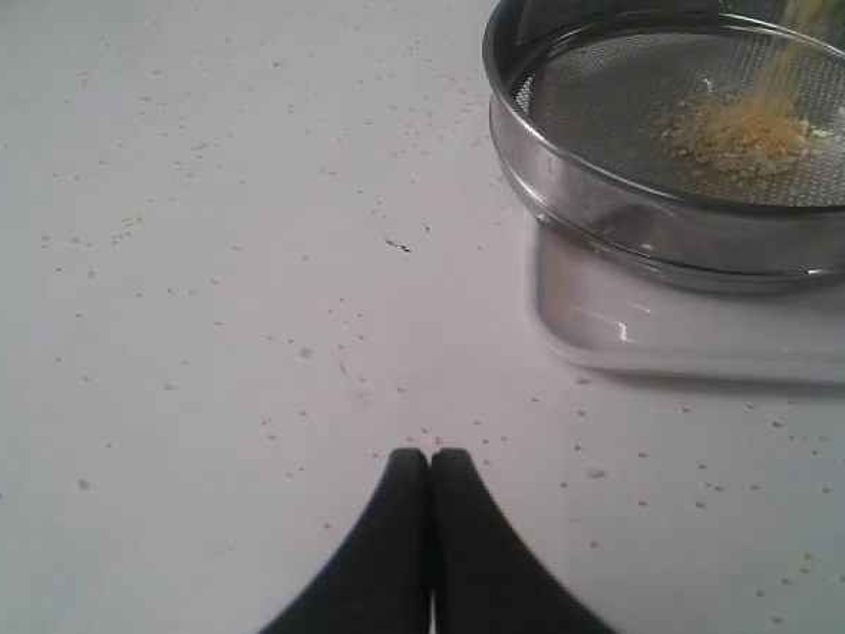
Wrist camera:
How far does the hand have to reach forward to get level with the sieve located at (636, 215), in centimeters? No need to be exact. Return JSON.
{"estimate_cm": 15}
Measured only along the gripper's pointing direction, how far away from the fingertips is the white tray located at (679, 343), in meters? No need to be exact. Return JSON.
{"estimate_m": 0.15}
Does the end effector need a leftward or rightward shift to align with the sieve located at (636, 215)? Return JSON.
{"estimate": "right"}
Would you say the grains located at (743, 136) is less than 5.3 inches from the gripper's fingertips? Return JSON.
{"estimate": false}
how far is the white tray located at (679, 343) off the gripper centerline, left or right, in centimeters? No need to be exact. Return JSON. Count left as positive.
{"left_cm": -10}
